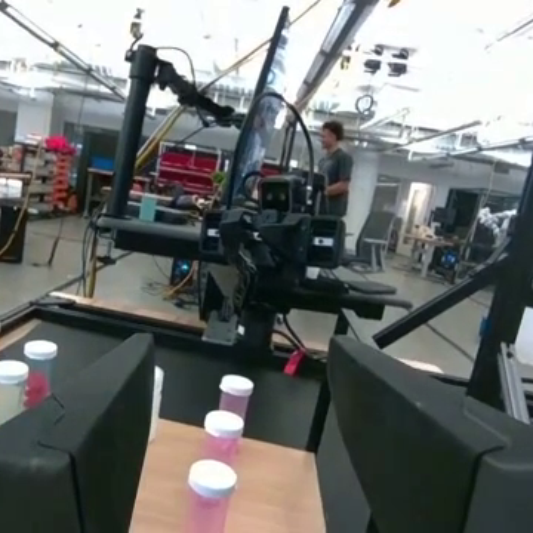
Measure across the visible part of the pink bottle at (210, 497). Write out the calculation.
Actual span ≈ 2.5 cm
Edges: (190, 496), (230, 498)
Span in the image = sqrt((230 - 190)^2 + (498 - 496)^2) = 40 px
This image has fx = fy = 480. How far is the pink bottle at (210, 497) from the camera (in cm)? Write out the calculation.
Distance = focal length * actual span / span in the image = 480 * 2.5 / 40 = 30.0 cm
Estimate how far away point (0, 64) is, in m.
4.379
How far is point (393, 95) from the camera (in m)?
4.375
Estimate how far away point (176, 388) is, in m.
0.574
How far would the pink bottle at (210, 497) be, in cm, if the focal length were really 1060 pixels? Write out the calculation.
Distance = focal length * actual span / span in the image = 1060 * 2.5 / 40 = 66.2 cm
